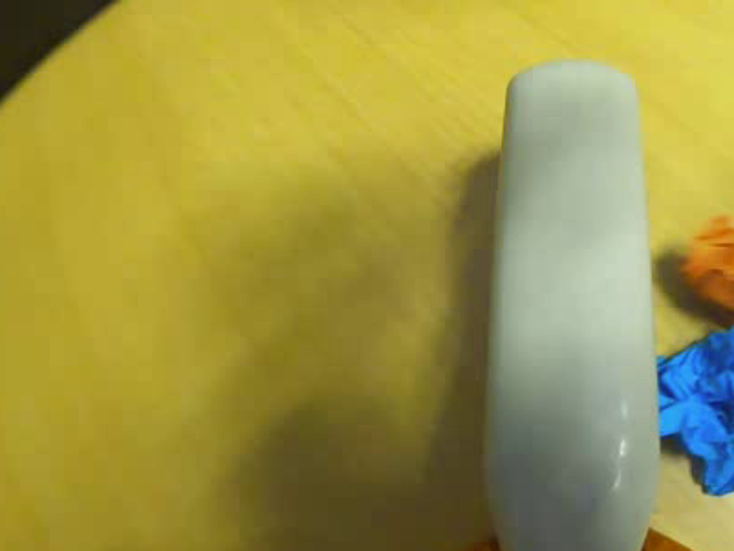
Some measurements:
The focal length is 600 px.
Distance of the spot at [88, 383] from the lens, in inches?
approx. 9 in
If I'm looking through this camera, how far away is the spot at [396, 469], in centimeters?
approx. 17 cm
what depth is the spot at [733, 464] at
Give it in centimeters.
approx. 12 cm
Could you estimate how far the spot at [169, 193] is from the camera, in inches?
approx. 9 in
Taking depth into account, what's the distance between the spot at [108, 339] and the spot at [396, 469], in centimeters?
approx. 13 cm
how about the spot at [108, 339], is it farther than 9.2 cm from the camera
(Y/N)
Y
